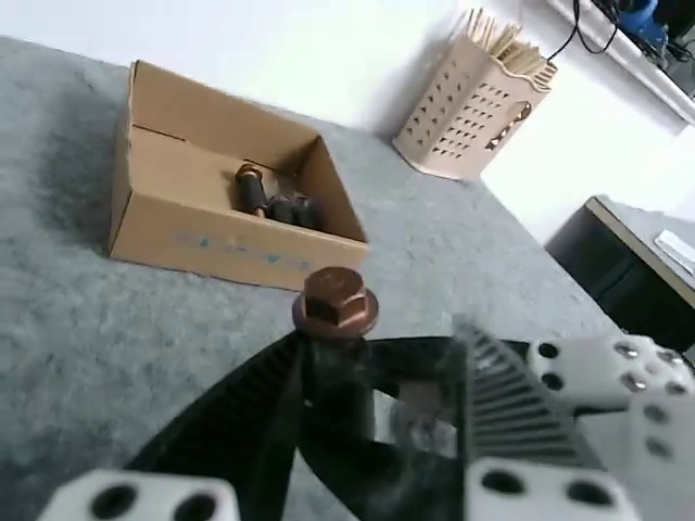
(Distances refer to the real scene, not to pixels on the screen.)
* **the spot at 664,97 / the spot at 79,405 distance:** 1.06m
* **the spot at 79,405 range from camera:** 0.20m
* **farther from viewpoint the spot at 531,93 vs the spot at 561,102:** The spot at 561,102
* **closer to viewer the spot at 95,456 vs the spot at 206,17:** The spot at 95,456
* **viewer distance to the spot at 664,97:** 0.91m
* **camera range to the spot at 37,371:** 0.21m
